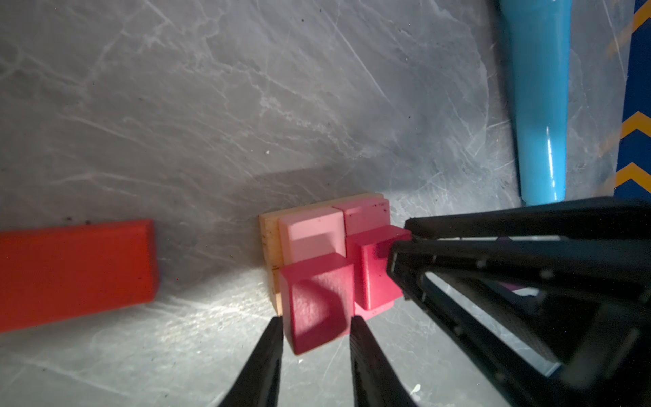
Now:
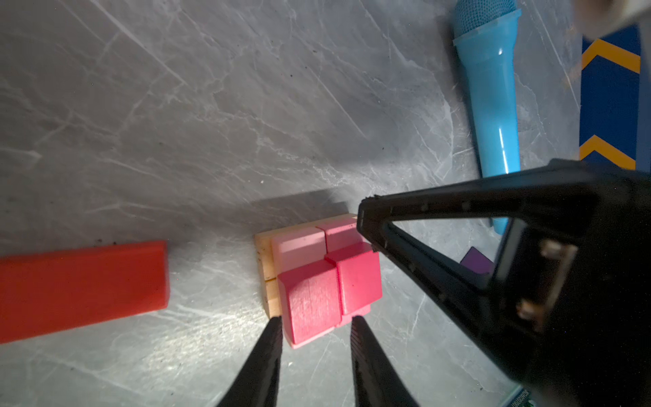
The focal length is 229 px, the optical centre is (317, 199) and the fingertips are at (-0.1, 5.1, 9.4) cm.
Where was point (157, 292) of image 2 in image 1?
[142, 282]
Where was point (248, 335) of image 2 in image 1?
[252, 330]
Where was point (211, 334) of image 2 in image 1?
[210, 330]
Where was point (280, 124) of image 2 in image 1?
[289, 81]
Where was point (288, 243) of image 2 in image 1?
[299, 225]
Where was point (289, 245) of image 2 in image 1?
[300, 228]
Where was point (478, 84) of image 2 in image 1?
[522, 46]
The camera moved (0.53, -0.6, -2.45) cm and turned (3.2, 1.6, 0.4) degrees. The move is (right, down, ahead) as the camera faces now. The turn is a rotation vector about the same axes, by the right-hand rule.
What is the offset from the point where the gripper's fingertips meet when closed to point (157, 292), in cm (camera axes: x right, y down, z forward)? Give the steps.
In image 1: (142, 282)
Lens distortion: small
Corrected for the turn = (142, 282) rotated by (-3.2, -1.6, -0.4) degrees = (128, 300)
Disparity in x = 128 - 157 = -29 px
Pixels from centre = 128 - 317 = -189 px
Depth = (focal length · move right - pixels from centre · move ahead) / disparity = (229 · 0.53 - (-189) · (-2.45)) / (-29) = (121.37 - 463.05) / (-29) = -341.68 / (-29) = 11.8 cm
Right of the camera ≈ -8.2 cm
Down from the camera ≈ 4.5 cm
Offset = (right, down, depth) - fingertips = (-8.2, 4.5, 11.8) - (-0.1, 5.1, 9.4) = (-8.1, -0.6, 2.4) cm
Between the fingers? no
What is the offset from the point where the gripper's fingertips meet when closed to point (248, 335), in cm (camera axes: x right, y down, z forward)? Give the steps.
In image 1: (252, 330)
Lens distortion: small, but non-square pixels can throw off triangulation
Depth by eye ≈ 14.8 cm
Right of the camera ≈ -4.5 cm
Down from the camera ≈ 8.3 cm
Offset = (right, down, depth) - fingertips = (-4.5, 8.3, 14.8) - (-0.1, 5.1, 9.4) = (-4.4, 3.2, 5.4) cm
Between the fingers? no
